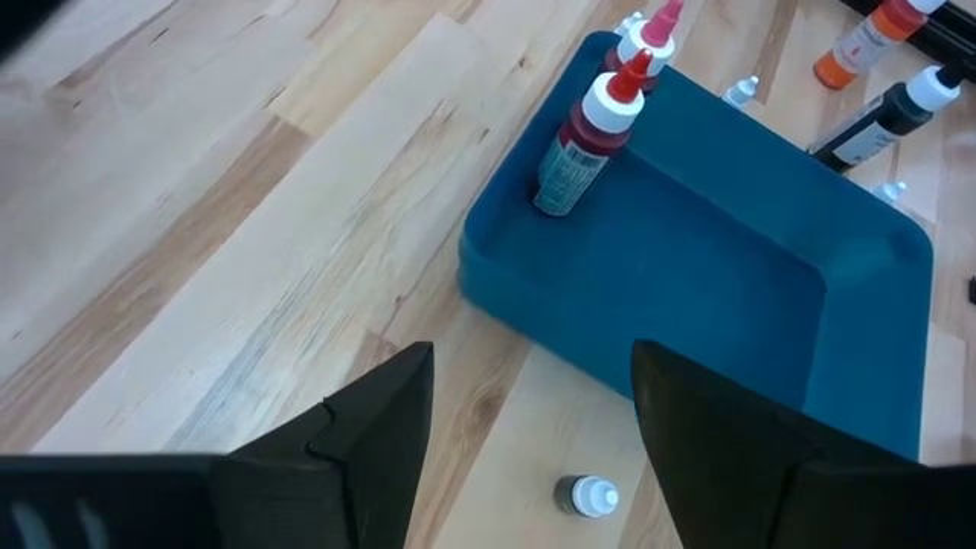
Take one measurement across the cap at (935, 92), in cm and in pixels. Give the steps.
Actual span ≈ 2.6 cm
Endpoints: (918, 75), (946, 103)
Span in the image = sqrt((946 - 918)^2 + (103 - 75)^2) = 40 px
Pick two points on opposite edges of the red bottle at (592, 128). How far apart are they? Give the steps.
Actual span ≈ 3.3 cm
Endpoints: (570, 110), (618, 150)
Span in the image = sqrt((618 - 570)^2 + (150 - 110)^2) = 62 px
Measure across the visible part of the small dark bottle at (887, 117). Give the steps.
Actual span ≈ 3.3 cm
Endpoints: (875, 97), (899, 136)
Span in the image = sqrt((899 - 875)^2 + (136 - 97)^2) = 46 px
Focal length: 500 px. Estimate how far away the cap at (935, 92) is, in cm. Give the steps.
Distance from the camera = focal length * actual span / span in the image = 500 * 2.6 / 40 = 32.5 cm
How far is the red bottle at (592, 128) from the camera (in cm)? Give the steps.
Distance from the camera = focal length * actual span / span in the image = 500 * 3.3 / 62 = 26.6 cm
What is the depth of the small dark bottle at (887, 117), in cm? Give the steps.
Distance from the camera = focal length * actual span / span in the image = 500 * 3.3 / 46 = 35.9 cm
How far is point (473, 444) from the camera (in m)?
0.259
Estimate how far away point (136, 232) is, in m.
0.255
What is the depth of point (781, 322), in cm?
34.1
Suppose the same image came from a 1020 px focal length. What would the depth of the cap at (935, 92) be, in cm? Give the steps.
Distance from the camera = focal length * actual span / span in the image = 1020 * 2.6 / 40 = 66.3 cm
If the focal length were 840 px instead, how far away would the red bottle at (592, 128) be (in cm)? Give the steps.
Distance from the camera = focal length * actual span / span in the image = 840 * 3.3 / 62 = 44.7 cm
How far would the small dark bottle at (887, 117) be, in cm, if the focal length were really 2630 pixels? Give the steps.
Distance from the camera = focal length * actual span / span in the image = 2630 * 3.3 / 46 = 188.7 cm
